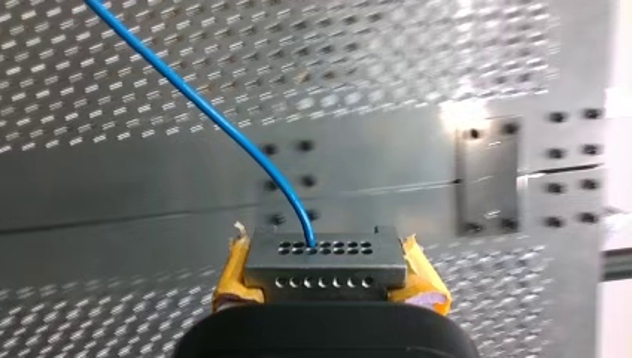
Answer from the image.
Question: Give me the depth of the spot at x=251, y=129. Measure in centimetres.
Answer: 37.3 centimetres.

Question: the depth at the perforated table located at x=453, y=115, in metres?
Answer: 0.374 metres.

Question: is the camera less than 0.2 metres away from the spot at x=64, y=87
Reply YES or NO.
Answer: NO.

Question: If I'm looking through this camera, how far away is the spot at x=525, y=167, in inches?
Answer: 15.1 inches.

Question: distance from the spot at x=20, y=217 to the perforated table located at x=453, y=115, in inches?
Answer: 14.8 inches.

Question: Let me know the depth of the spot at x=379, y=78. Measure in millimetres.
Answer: 367 millimetres.

